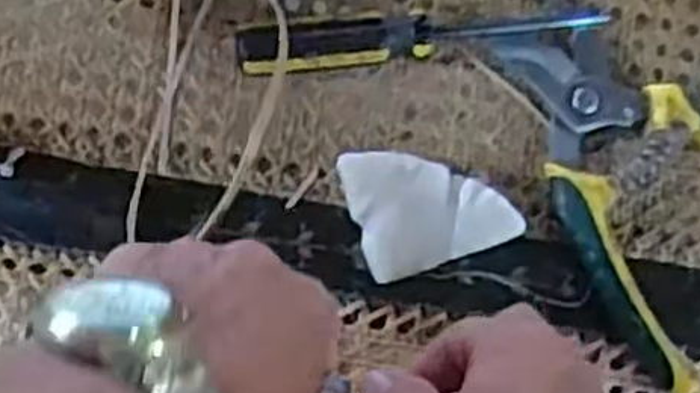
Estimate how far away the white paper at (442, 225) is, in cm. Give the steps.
Edges: (350, 217), (523, 217)
Physical span ≈ 7.8 cm
Apparent span = 523 - 350 = 173 px
Focal length ≈ 1030 px
Distance from the camera = focal length · physical span / apparent span = 1030 · 7.8 / 173 = 46.4 cm
